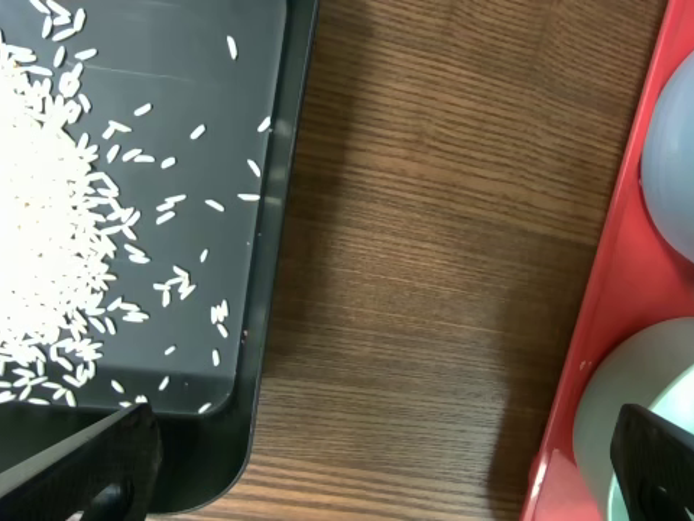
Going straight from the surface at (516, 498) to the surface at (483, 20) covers 8.3in.
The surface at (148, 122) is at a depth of 6.3in.
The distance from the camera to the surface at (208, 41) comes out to 6.2in.
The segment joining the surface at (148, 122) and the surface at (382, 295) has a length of 4.0in.
